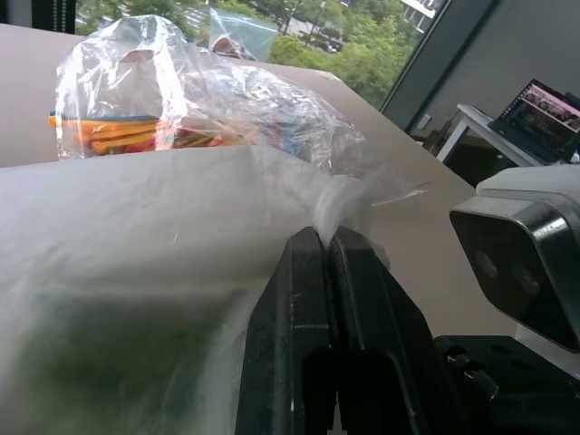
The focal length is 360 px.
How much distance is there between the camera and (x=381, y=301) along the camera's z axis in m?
0.07

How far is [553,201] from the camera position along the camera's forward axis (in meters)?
0.09

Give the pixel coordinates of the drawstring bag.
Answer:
(136, 226)

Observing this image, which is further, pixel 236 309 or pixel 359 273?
pixel 236 309

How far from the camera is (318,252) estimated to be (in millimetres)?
78

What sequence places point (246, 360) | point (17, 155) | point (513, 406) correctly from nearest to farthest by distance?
point (246, 360), point (513, 406), point (17, 155)

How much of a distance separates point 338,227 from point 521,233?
45 mm

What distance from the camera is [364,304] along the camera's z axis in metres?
0.06

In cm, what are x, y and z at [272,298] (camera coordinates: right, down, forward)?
(-0.4, 1.5, 6.9)

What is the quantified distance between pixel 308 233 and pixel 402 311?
0.03m

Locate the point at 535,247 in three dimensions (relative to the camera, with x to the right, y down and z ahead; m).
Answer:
(0.058, 0.006, 0.084)

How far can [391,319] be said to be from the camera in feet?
0.21

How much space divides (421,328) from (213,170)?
0.08 metres

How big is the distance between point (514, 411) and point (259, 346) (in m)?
0.07

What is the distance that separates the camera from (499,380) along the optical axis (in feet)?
0.31

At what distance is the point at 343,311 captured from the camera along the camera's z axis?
0.216 ft

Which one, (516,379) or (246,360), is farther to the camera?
(516,379)

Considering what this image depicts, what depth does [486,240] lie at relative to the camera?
10.1 centimetres
